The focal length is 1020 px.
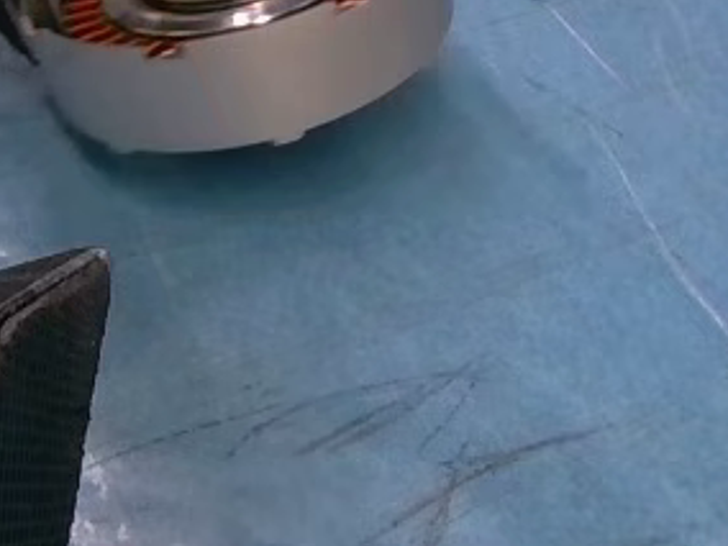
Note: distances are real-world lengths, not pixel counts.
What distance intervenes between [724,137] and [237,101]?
5.05 inches

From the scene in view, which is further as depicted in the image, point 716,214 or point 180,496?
point 716,214

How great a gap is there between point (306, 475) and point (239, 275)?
0.046 meters

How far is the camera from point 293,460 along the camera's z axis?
0.597ft

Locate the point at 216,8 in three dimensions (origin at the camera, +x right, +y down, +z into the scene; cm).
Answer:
(-3.0, -5.3, 20.0)

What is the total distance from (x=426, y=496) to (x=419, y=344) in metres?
0.032

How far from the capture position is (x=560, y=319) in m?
0.208

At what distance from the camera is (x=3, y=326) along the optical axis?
0.253 feet

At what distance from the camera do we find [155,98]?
0.196 meters

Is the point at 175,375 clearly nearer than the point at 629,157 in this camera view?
Yes

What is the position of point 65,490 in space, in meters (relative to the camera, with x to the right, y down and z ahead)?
(-0.025, 0.018, 0.088)

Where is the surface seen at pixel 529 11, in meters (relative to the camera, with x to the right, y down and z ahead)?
(0.046, -0.072, 0.277)

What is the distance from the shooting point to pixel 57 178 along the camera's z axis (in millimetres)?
222

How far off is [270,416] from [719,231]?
113 mm

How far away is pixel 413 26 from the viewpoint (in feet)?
0.686

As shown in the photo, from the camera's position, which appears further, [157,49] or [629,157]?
[629,157]

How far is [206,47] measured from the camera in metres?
0.191

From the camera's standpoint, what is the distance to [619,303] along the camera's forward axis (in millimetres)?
213

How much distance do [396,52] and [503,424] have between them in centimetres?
7.7

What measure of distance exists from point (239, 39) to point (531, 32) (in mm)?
108

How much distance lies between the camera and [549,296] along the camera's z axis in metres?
0.212
